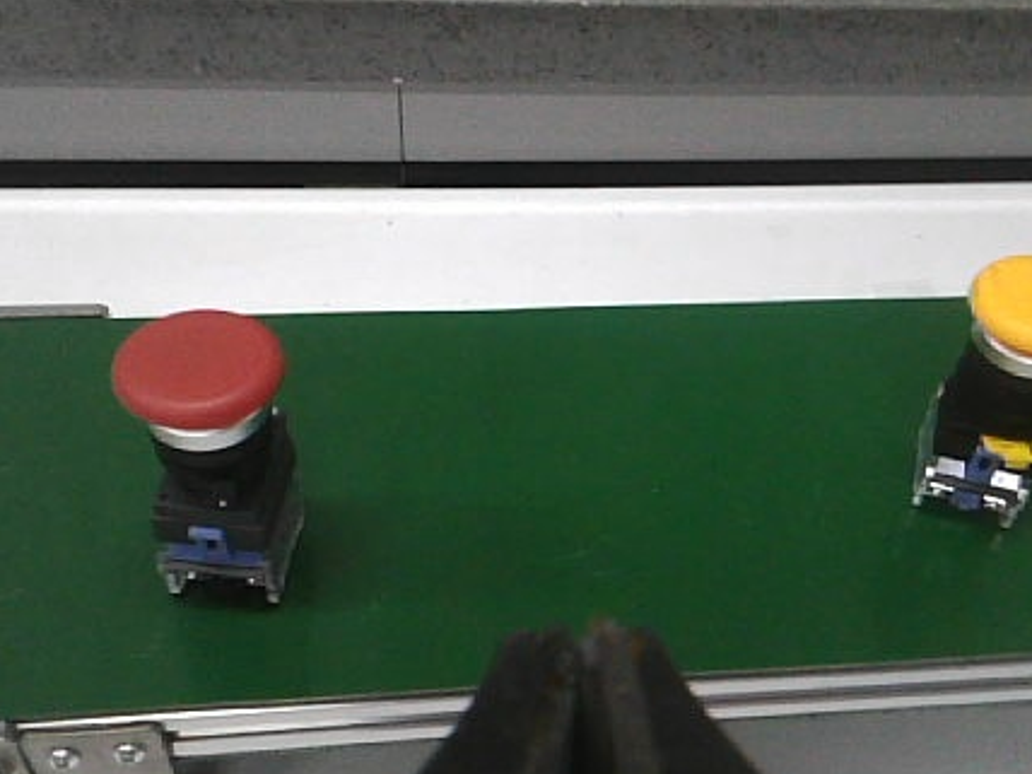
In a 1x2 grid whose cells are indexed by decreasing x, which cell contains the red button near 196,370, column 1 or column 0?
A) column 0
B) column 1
B) column 1
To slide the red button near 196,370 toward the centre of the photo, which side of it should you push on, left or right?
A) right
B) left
B) left
